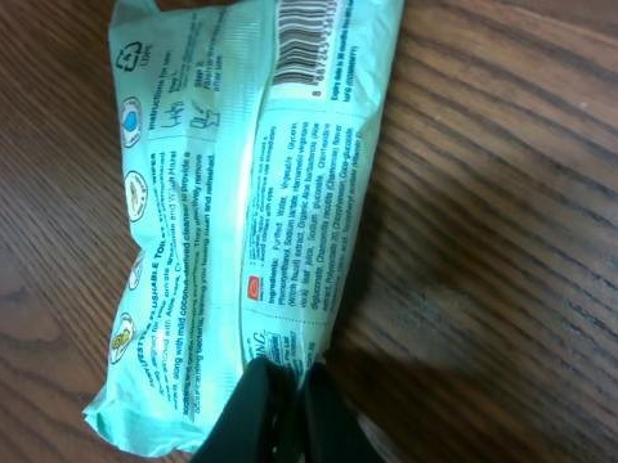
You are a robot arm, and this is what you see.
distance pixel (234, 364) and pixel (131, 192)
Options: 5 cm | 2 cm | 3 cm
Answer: 5 cm
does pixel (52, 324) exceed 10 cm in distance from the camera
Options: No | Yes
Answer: Yes
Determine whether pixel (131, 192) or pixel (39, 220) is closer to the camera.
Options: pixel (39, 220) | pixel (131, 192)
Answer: pixel (131, 192)
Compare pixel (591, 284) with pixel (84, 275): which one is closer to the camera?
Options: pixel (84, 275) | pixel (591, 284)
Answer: pixel (591, 284)
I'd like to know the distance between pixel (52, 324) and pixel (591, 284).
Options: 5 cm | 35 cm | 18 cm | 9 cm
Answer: 18 cm
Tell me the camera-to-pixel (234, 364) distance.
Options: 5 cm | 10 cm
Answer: 10 cm
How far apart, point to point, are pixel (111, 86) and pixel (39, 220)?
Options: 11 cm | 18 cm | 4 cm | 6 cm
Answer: 6 cm
